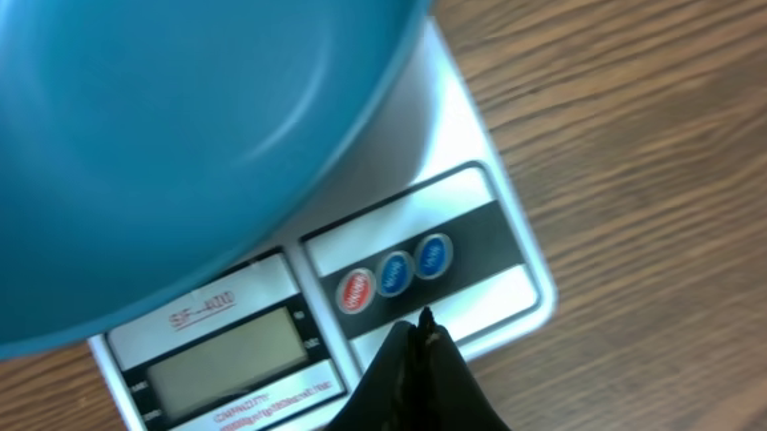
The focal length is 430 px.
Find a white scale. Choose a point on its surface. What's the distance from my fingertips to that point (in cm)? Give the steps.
Where the fingertips would meet: pixel (420, 345), depth ≈ 9.5 cm
White scale: pixel (245, 358), depth ≈ 14.6 cm
Ahead = object depth - fingertip depth = 14.6 - 9.5 = 5.1 cm
Right of the fingertips ≈ -6.0 cm
Down from the fingertips ≈ 2.3 cm
Straight-line distance = sqrt(ahead^2 + right^2 + down^2) = sqrt(5.1^2 + (-6.0)^2 + 2.3^2) = 8.2 cm
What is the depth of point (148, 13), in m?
0.138
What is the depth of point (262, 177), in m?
0.127
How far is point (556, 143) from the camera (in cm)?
17.0
